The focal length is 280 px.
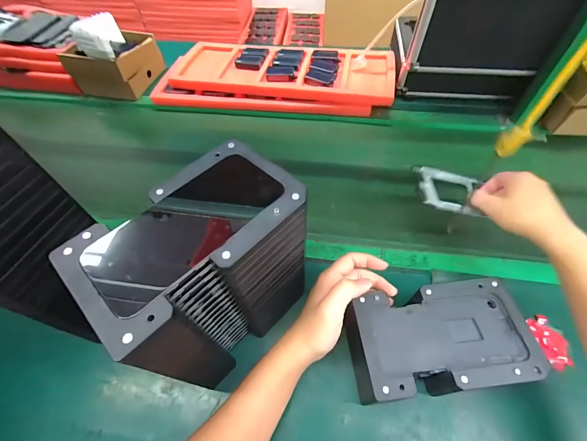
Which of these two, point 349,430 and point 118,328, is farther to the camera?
point 349,430

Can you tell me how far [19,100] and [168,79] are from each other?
20.65 inches

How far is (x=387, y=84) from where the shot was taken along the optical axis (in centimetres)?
68.2

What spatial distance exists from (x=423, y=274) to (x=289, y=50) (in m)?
0.671

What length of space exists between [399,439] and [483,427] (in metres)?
0.098

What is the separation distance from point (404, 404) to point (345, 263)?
0.624 ft

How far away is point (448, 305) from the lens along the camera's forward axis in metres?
0.339

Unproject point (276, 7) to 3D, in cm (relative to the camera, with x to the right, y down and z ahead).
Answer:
(-10.9, -138.2, 183.2)

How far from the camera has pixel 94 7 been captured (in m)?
1.883

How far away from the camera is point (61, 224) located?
0.287m

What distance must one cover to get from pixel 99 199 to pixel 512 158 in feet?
3.013

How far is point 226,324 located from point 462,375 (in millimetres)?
257

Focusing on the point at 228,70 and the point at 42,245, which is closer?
the point at 42,245

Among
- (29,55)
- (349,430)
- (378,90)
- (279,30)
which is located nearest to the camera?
(349,430)

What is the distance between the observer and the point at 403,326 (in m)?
0.327

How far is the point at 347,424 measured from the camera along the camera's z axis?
34.1cm

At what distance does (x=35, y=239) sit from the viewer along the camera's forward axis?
0.263m

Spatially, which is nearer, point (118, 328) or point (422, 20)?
point (118, 328)

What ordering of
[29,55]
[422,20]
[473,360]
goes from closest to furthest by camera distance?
[473,360] < [422,20] < [29,55]

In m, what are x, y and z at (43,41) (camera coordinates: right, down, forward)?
(-0.694, -0.496, 0.782)

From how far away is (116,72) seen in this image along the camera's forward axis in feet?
2.306

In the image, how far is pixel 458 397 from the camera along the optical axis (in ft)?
1.144

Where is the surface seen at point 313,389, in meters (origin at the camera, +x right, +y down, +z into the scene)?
(0.025, 0.216, 0.360)
